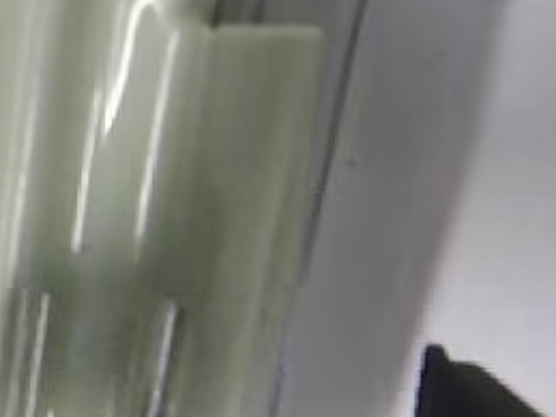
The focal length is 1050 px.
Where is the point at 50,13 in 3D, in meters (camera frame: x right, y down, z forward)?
(-0.027, -0.024, 0.126)

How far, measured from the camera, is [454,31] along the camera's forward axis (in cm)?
16.2

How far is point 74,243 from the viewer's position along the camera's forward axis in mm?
130

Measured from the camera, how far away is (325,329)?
0.600ft

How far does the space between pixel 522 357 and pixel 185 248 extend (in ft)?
0.187

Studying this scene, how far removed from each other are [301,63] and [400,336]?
2.29 inches

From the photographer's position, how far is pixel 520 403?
108 mm

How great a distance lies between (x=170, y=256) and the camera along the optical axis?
5.13 inches

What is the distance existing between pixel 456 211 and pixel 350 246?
0.021 metres

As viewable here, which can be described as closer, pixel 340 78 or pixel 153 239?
pixel 153 239

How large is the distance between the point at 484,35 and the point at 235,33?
0.160 feet

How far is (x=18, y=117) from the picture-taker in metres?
0.131

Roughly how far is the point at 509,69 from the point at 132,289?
6.5 cm

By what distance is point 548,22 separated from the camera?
152 mm

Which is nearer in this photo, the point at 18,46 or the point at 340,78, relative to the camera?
the point at 18,46

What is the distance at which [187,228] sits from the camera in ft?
0.427

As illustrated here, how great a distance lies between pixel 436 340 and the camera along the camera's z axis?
168 millimetres

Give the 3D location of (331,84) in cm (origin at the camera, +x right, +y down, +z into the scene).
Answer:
(0.9, -2.0, 17.7)

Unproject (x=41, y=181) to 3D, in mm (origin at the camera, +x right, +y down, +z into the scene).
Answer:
(-30, -3, 131)
